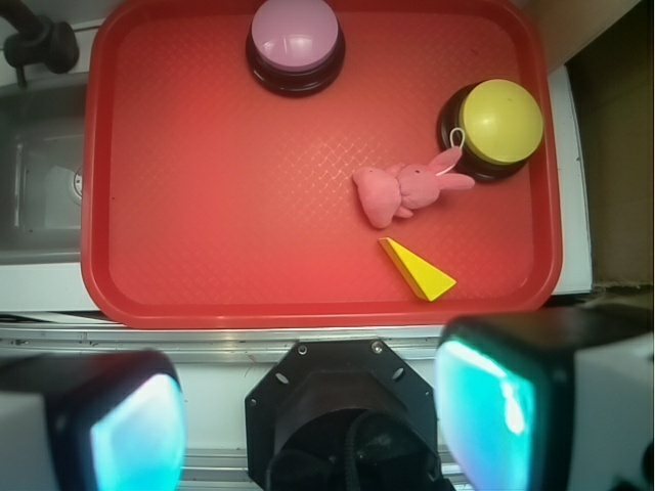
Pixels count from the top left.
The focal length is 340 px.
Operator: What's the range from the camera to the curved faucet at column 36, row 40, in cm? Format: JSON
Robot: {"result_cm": 26.6}
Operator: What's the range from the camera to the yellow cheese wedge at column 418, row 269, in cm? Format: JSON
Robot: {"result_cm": 26.5}
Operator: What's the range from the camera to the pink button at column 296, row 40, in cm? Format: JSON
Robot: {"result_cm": 26.8}
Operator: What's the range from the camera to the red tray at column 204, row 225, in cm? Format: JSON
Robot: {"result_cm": 29.2}
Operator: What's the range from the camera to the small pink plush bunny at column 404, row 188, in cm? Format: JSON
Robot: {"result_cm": 26.4}
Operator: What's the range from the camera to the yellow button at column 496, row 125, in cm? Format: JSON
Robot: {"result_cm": 26.4}
